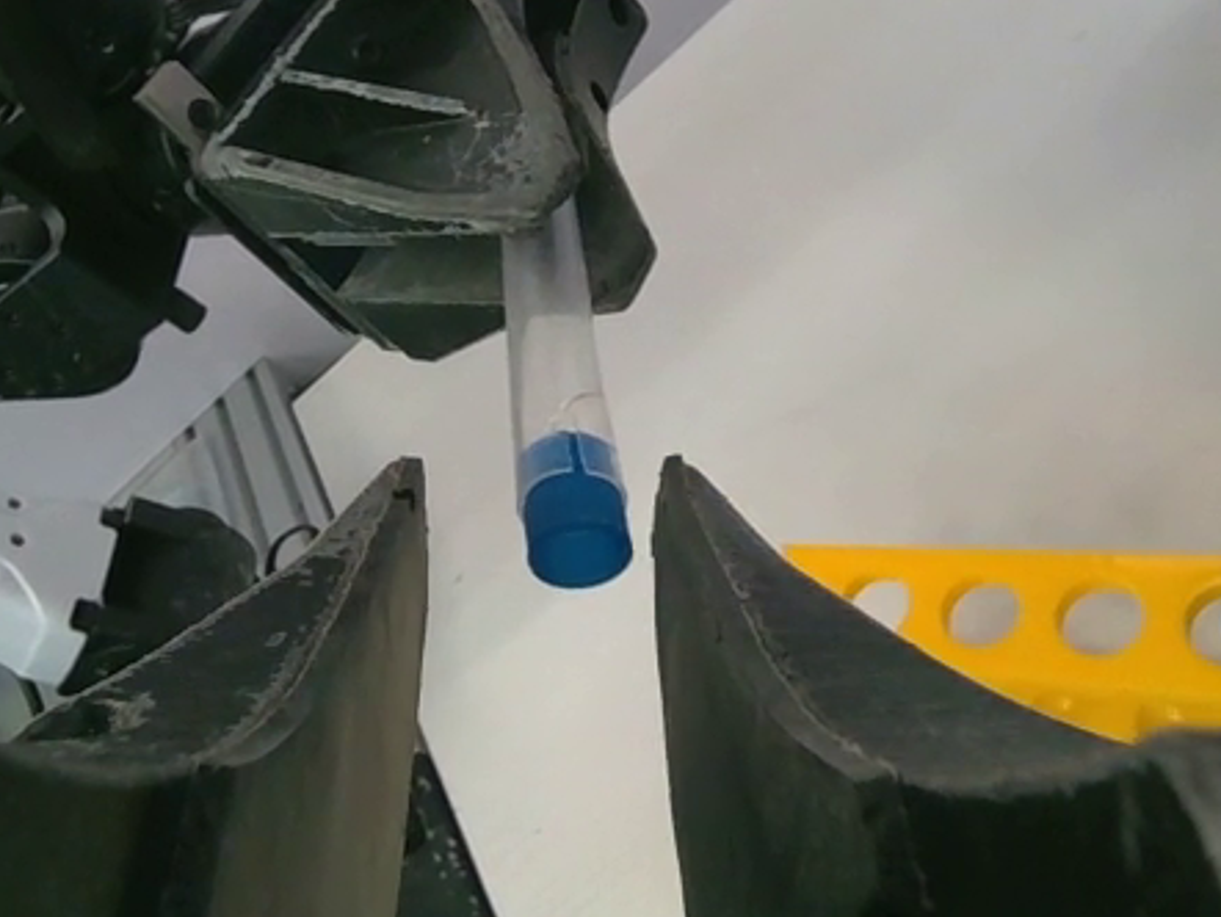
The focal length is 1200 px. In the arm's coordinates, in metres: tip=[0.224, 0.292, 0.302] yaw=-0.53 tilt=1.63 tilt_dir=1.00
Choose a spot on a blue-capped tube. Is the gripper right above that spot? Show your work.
Blue-capped tube: at (564, 446)
Where the gripper would land: (541, 485)
Error right in the picture ≈ 0.006 m
Error up in the picture ≈ 0.001 m
Picture right, in the arm's axes = (cos(yaw), sin(yaw)) = (cos(-0.53), sin(-0.53)) = (0.863, -0.506)
Picture up, in the arm's axes = (-sin(yaw), cos(yaw)) = (0.506, 0.863)
Move = error right × picture right + error up × picture up = 0.006 × (0.863, -0.506) + 0.001 × (0.506, 0.863) = (0.006, -0.002) m
New position = tip + move = (0.224, 0.292) + (0.006, -0.002) = (0.230, 0.290) m
Length of the move = √(0.006² + (-0.002)²) = 0.006 m
Lined up (within 0.02 m)? 0.006 < 0.02, so yes
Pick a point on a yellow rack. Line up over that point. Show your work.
Yellow rack: at (1092, 633)
Where the gripper would land: (541, 485)
Error right in the picture ≈ 0.026 m
Error up in the picture ≈ 0.074 m, ignoring height (the point only appears below the landing spot because of the viewpoint)
Picture right, in the arm's axes = (cos(yaw), sin(yaw)) = (cos(-0.53), sin(-0.53)) = (0.863, -0.506)
Picture up, in the arm's axes = (-sin(yaw), cos(yaw)) = (0.506, 0.863)
Move = error right × picture right + error up × picture up = 0.026 × (0.863, -0.506) + 0.074 × (0.506, 0.863) = (0.060, 0.051) m
New position = tip + move = (0.224, 0.292) + (0.060, 0.051) = (0.284, 0.343) m
Length of the move = √(0.060² + 0.051²) = 0.079 m
Lined up to begin with (within 0.02 m)? 0.079 ≥ 0.02, so no
